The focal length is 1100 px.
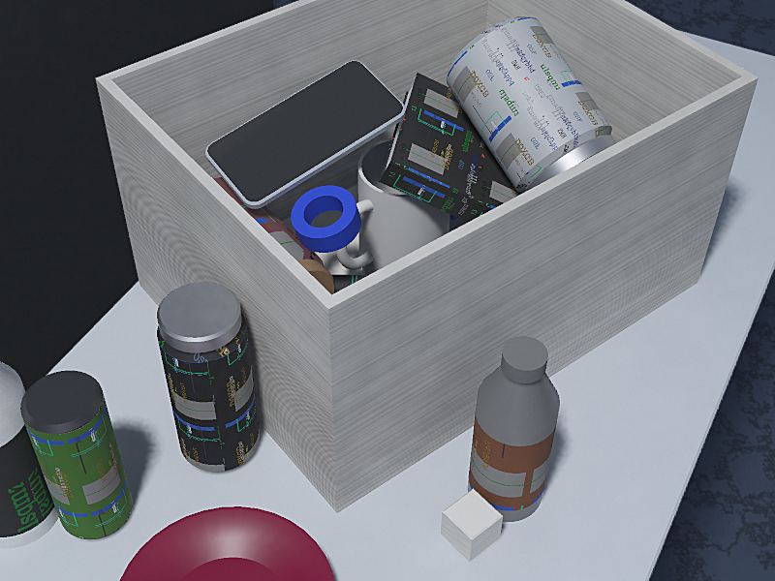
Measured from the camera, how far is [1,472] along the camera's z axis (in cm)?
73.3

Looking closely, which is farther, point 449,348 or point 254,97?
point 254,97

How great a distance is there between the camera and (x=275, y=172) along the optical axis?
2.864 feet

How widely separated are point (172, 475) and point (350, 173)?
36.1 cm

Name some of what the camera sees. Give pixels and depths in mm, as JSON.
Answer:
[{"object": "jar", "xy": [208, 375], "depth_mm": 755}]

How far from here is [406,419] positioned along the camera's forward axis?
79.9 centimetres

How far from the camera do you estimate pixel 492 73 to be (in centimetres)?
85.7

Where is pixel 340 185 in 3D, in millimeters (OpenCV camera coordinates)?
(-45, -101, 1062)

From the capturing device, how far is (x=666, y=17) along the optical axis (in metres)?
2.944

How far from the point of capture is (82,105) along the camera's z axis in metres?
1.263

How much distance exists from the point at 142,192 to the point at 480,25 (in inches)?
15.18

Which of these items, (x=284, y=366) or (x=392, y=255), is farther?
(x=392, y=255)

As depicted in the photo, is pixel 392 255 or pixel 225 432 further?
pixel 392 255

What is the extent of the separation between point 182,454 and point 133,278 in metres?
0.676

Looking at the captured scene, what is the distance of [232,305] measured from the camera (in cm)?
75.4

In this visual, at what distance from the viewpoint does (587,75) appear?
3.195 ft

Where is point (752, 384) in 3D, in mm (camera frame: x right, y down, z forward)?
(680, 176, 2052)

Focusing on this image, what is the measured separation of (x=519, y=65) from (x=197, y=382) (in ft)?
1.136
